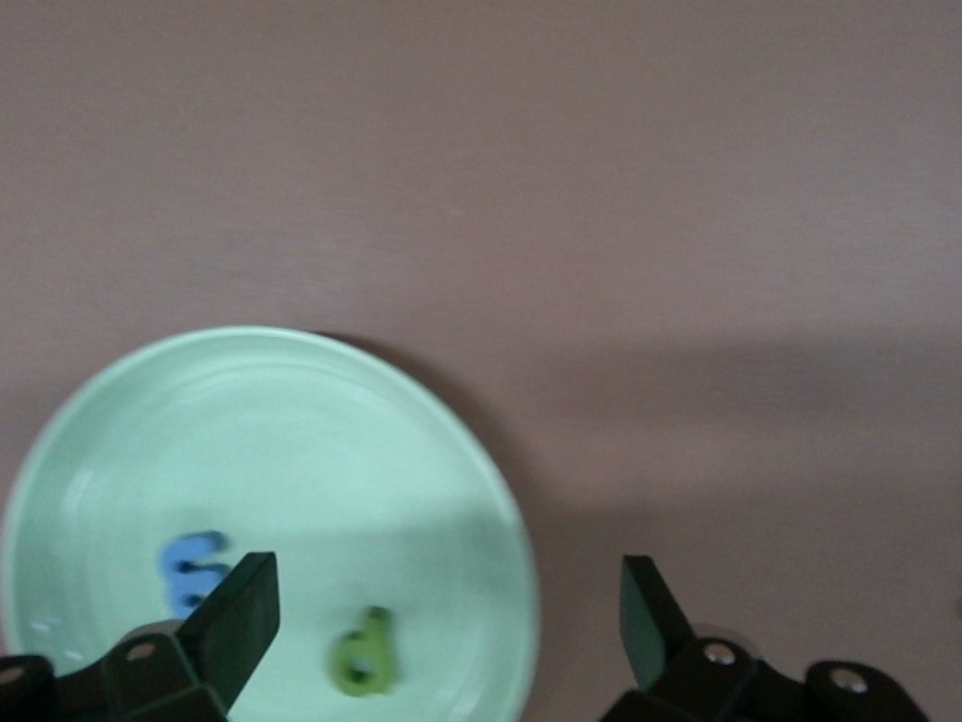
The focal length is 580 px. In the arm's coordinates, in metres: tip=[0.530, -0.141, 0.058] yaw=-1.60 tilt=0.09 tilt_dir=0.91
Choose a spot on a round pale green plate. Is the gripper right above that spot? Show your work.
Round pale green plate: at (281, 439)
Where the gripper would land: (469, 526)
Error right in the image ≈ -0.074 m
Error up in the image ≈ 0.033 m
Image right, in the arm's axes = (cos(yaw), sin(yaw)) = (cos(-1.60), sin(-1.60)) = (-0.029, -1.000)
Image up, in the arm's axes = (-sin(yaw), cos(yaw)) = (1.000, -0.029)
Move = error right × image right + error up × image up = -0.074 × (-0.029, -1.000) + 0.033 × (1.000, -0.029) = (0.035, 0.073) m
New position = tip + move = (0.530, -0.141) + (0.035, 0.073) = (0.565, -0.068) m
Length of the move = √(0.035² + 0.073²) = 0.081 m
Lined up (within 0.02 m)? 0.081 ≥ 0.02, so no
